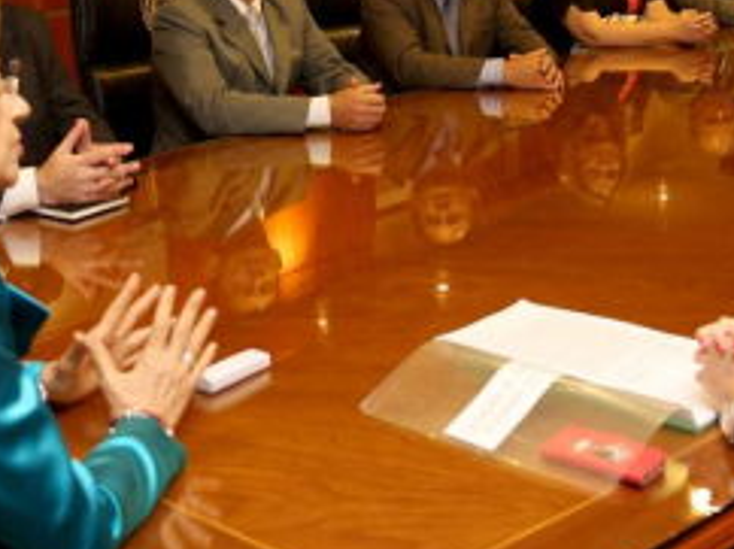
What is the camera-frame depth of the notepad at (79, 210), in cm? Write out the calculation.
Edge pixels: (33, 216), (130, 203)
Physical span across the line of sight ≈ 16.2 cm
Span in the image = √((130 − 33)² + (216 − 203)²) = 98 px
Focal length ≈ 1390 px
Distance from the camera = focal length × physical span / span in the image = 1390 × 16.2 / 98 = 229.8 cm
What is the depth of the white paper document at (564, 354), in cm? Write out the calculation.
Edge pixels: (459, 328), (713, 423)
Physical span across the line of sight ≈ 32.7 cm
Span in the image = √((713 − 459)² + (423 − 328)²) = 271 px
Distance from the camera = focal length × physical span / span in the image = 1390 × 32.7 / 271 = 167.7 cm
